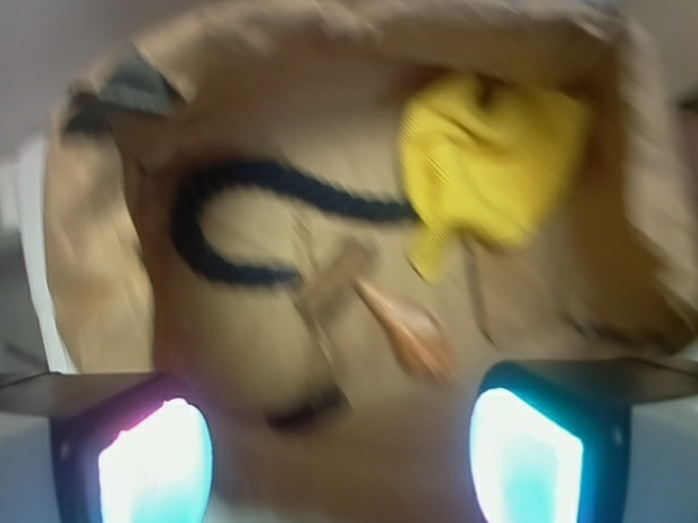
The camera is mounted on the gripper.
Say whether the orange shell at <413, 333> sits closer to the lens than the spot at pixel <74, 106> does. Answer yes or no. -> No.
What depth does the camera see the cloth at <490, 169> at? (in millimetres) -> 227
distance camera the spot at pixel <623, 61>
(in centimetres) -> 13.5
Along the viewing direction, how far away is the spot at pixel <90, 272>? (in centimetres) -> 12.0
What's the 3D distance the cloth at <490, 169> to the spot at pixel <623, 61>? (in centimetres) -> 9.6
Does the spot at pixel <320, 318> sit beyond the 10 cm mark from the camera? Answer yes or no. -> Yes.
